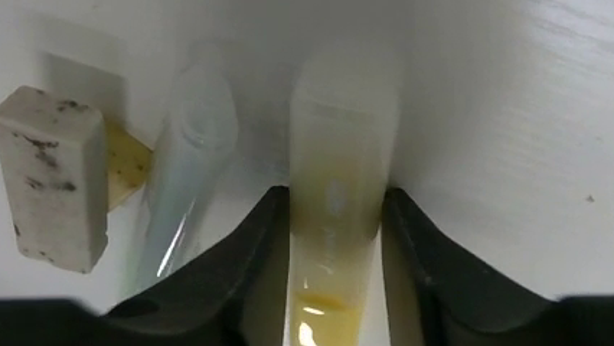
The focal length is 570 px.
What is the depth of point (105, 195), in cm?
14.4
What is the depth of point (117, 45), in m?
0.129
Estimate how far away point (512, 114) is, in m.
0.122
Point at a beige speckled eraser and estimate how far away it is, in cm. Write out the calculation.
Pixel: (52, 149)
Edges: (5, 179), (105, 179)
Apparent span = 105 - 5 = 100 px
True span: about 2.2 cm
Distance = focal length * true span / apparent span = 570 * 2.2 / 100 = 12.5 cm
